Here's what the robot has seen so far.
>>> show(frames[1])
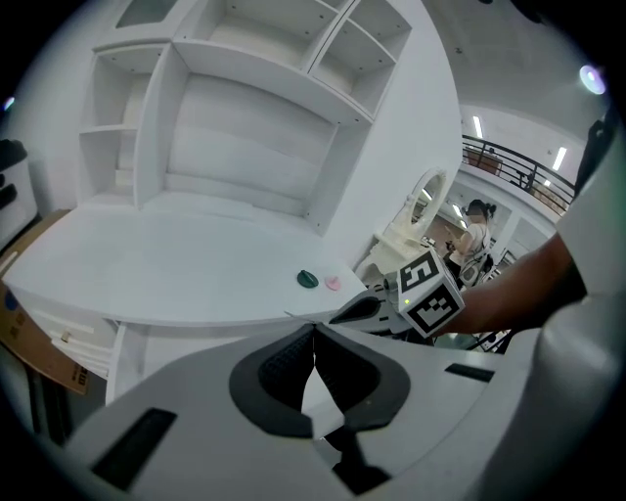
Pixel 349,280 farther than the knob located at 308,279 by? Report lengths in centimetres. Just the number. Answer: 9.0
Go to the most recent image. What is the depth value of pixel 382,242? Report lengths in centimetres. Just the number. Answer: 117.3
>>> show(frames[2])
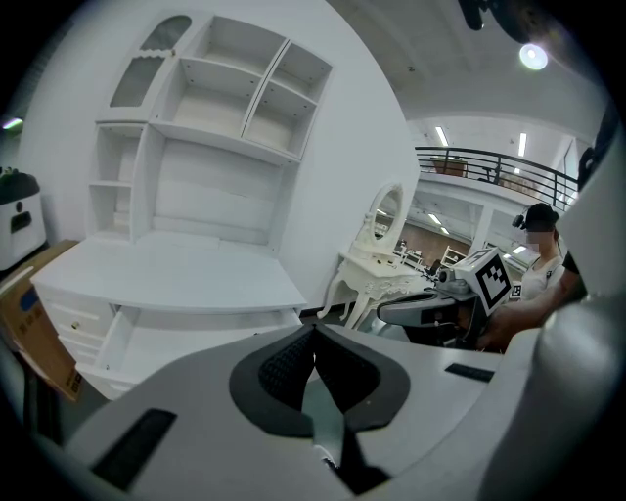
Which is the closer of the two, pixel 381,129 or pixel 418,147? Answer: pixel 381,129
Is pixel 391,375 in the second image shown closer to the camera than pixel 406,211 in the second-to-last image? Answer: Yes.
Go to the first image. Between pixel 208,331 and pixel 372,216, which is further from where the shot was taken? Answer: pixel 372,216
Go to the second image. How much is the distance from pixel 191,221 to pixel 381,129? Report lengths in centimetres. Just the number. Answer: 166.8
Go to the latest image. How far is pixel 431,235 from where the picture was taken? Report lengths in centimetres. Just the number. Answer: 535.8
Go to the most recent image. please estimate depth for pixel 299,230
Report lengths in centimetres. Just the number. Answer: 108.0
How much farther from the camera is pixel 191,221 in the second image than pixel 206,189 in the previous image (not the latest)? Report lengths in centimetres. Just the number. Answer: 15.6
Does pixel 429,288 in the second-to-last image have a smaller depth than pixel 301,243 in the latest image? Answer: Yes.
